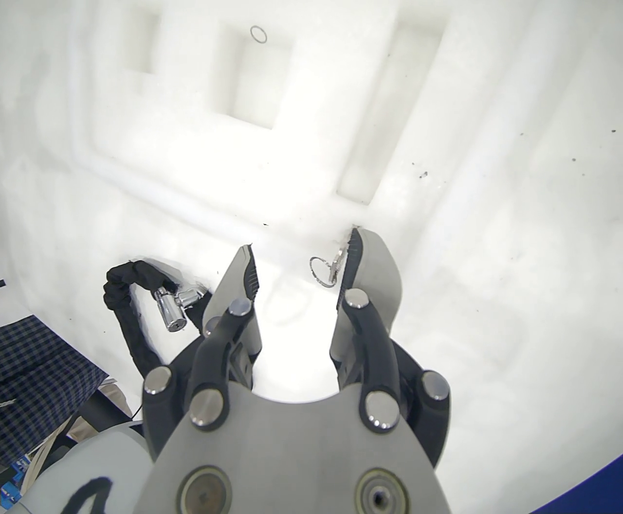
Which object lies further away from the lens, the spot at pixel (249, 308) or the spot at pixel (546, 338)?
That would be the spot at pixel (546, 338).

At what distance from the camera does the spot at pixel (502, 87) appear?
It's roughly 11.9 cm from the lens.

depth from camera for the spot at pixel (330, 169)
Approximately 15.7 cm.

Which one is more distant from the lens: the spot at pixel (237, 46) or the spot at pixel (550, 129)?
That's the spot at pixel (237, 46).

